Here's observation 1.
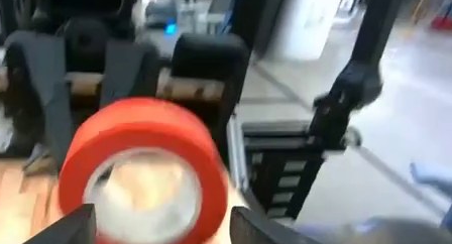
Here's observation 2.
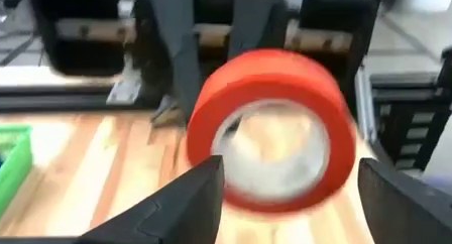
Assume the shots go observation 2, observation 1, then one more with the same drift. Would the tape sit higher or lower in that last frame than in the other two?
lower
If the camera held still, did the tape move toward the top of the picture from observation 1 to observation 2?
yes
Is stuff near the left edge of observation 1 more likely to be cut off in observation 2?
no
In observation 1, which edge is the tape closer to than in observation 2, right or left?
left
